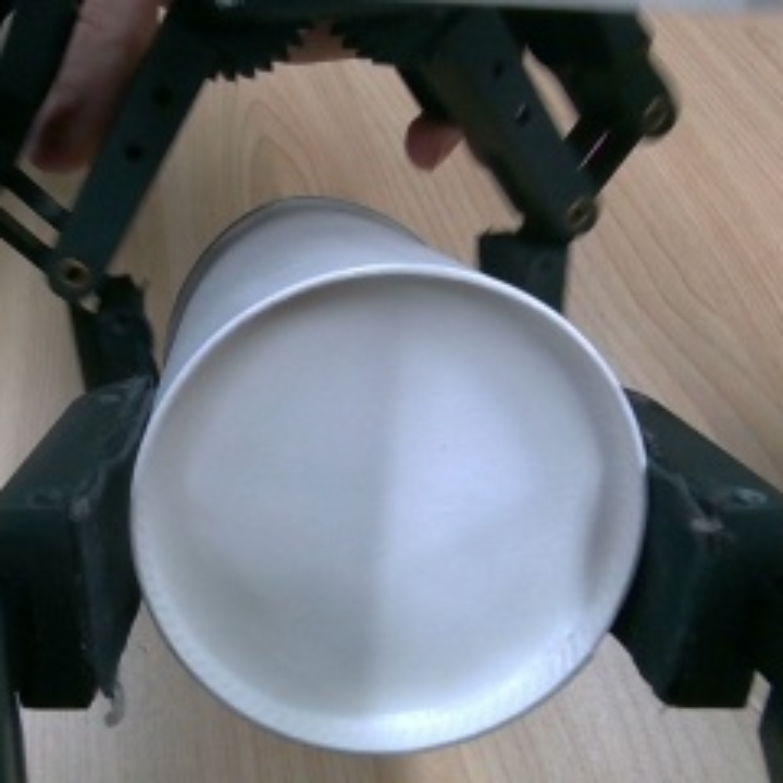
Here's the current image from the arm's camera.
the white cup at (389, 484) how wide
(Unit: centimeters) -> around 5.6 cm
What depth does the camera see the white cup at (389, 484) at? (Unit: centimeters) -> around 7.9 cm
